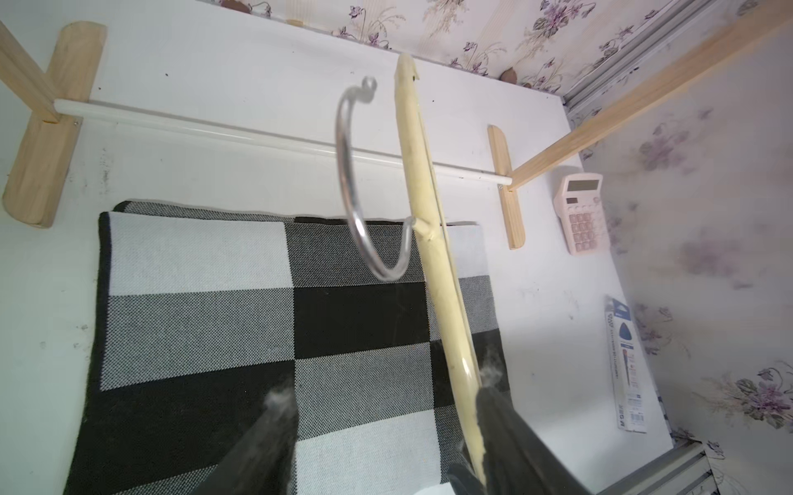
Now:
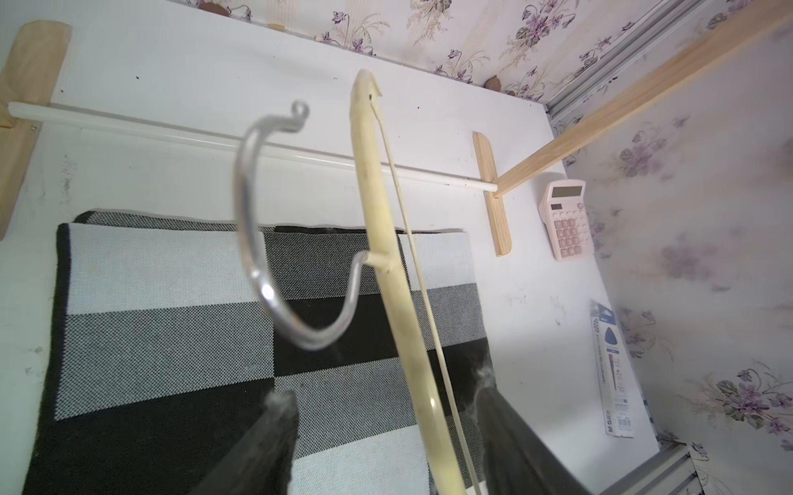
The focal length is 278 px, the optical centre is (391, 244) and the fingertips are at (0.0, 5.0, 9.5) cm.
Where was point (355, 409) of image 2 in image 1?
[371, 392]
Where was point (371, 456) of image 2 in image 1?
[385, 437]
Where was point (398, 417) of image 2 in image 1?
[411, 402]
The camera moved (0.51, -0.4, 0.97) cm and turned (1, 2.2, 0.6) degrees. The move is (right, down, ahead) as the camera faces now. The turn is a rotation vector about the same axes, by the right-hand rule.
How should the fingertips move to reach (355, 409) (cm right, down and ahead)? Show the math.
Same point in image 1: (371, 392)
Lens distortion: small, but non-square pixels can throw off triangulation
Depth ≈ 30.6 cm
Right of the camera ≈ -4.0 cm
Down from the camera ≈ 17.0 cm
From the fingertips = (right, down, depth) − fingertips = (-4.0, 17.0, 30.6) − (0.0, 5.0, 9.5) = (-4.0, 12.0, 21.1) cm
Would the fingertips close on that exact spot? no
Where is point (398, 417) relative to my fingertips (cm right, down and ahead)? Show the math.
Same point in image 1: (411, 402)
Lens distortion: small
With the camera's turn undone = (411, 402) rotated by (-1, -2.2, -0.6) degrees = (402, 408)
Parallax in y = 408 − 417 = -9 px, too small to triangulate
Depth ≈ 32.2 cm
Right of the camera ≈ 0.9 cm
Down from the camera ≈ 18.8 cm
From the fingertips = (right, down, depth) − fingertips = (0.9, 18.8, 32.2) − (0.0, 5.0, 9.5) = (0.9, 13.8, 22.7) cm
Would the fingertips close on that exact spot? no
